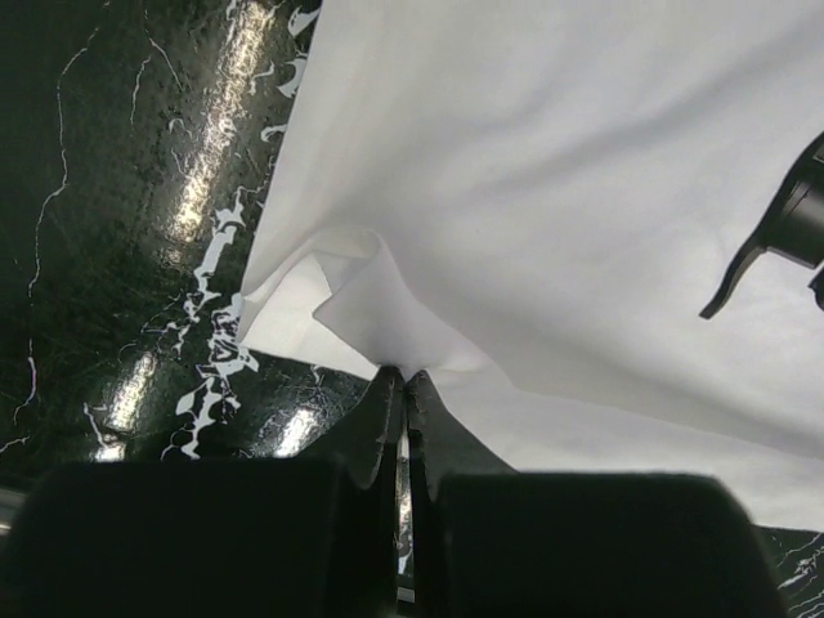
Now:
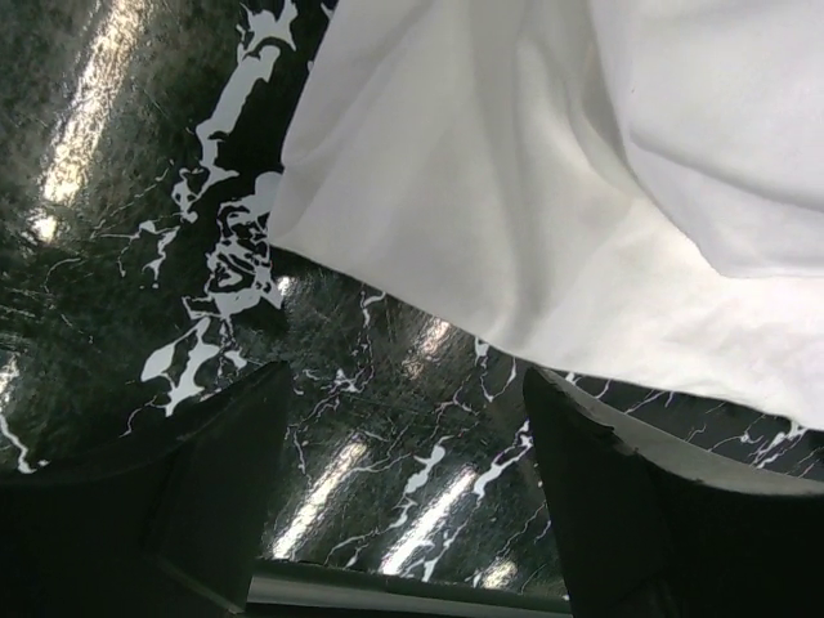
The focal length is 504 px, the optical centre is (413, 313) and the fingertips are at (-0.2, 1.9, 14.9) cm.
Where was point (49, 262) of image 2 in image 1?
[119, 346]
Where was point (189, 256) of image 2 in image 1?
[197, 341]
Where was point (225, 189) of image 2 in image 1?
[214, 303]
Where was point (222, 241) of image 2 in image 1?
[215, 332]
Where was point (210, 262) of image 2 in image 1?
[210, 344]
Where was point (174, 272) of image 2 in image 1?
[189, 350]
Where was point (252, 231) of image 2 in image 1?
[233, 326]
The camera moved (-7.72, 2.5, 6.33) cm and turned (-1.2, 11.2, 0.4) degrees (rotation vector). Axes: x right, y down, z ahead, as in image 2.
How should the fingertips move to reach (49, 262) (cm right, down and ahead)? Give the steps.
Match in image 1: (119, 346)
Lens distortion: small
With the camera's turn undone = (119, 346) rotated by (1.2, -11.2, -0.4) degrees = (-31, 342)
Disparity in x = -31 - 49 = -80 px
Pixels from centre = -31 - 413 = -444 px
Depth = (focal length * move right - pixels from centre * move ahead) / disparity = (504 * (-7.72) - (-444) * 6.33) / (-80) = (-3890.88 - (-2810.52)) / (-80) = -1080.36 / (-80) = 13.5 cm
Right of the camera ≈ -9.9 cm
Down from the camera ≈ -1.4 cm
Offset = (right, down, depth) - fingertips = (-9.9, -1.4, 13.5) - (-0.2, 1.9, 14.9) = (-9.7, -3.3, -1.4) cm
Between the fingers? no
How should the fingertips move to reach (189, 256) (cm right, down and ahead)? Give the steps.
Match in image 1: (197, 341)
Lens distortion: small
With the camera's turn undone = (197, 341) rotated by (1.2, -11.2, -0.4) degrees = (68, 335)
Disparity in x = 68 - 189 = -121 px
Pixels from centre = 68 - 413 = -345 px
Depth = (focal length * move right - pixels from centre * move ahead) / disparity = (504 * (-7.72) - (-345) * 6.33) / (-121) = (-3890.88 - (-2183.85)) / (-121) = -1707.03 / (-121) = 14.1 cm
Right of the camera = (x - centre x) * depth / focal length = (189 - 413) * 14.1 / 504 = -6.3 cm
Down from the camera = (y - centre y) * depth / focal length = (256 - 313) * 14.1 / 504 = -1.6 cm
Offset = (right, down, depth) - fingertips = (-6.3, -1.6, 14.1) - (-0.2, 1.9, 14.9) = (-6.1, -3.5, -0.8) cm
Between the fingers? no
